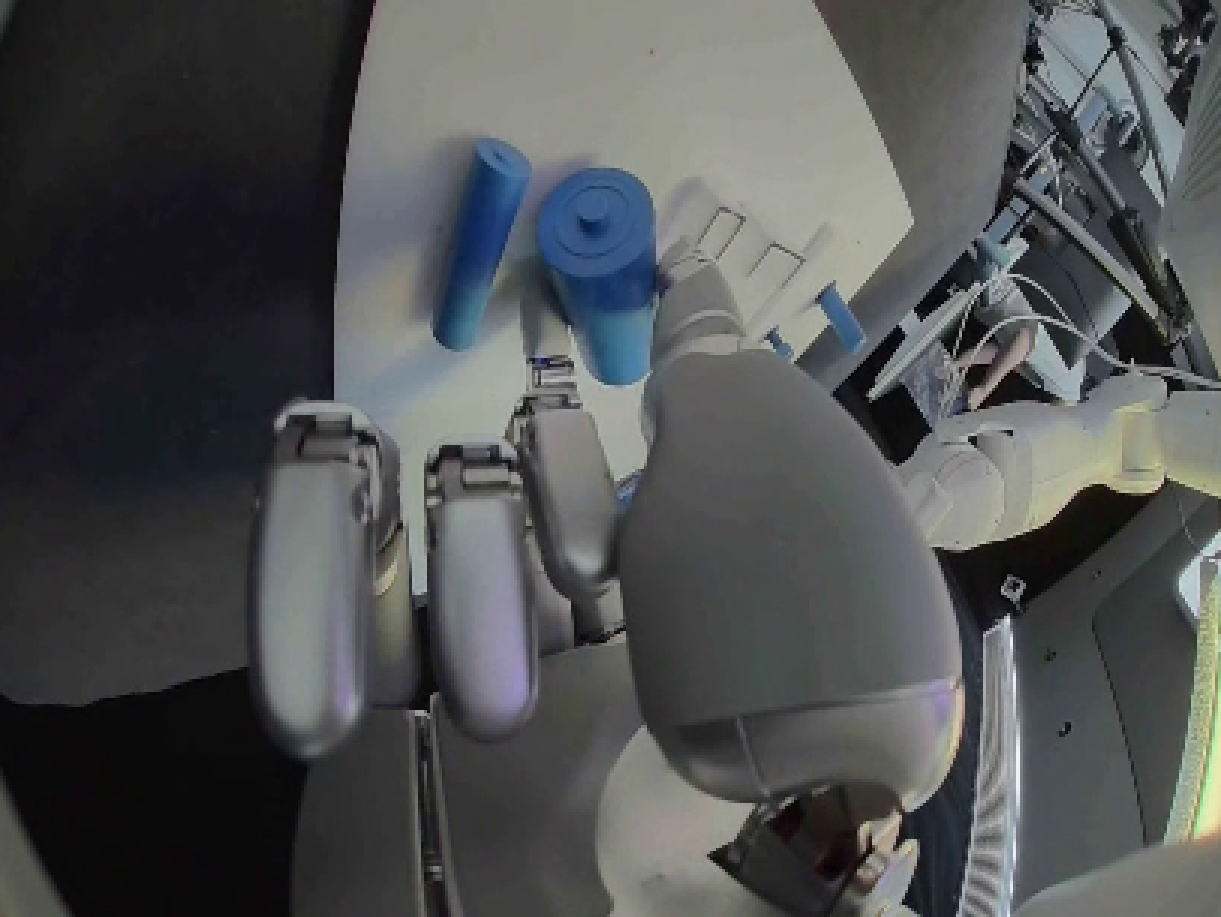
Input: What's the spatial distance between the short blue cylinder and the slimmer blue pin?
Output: 3.3 cm.
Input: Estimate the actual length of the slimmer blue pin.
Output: 4.9 cm.
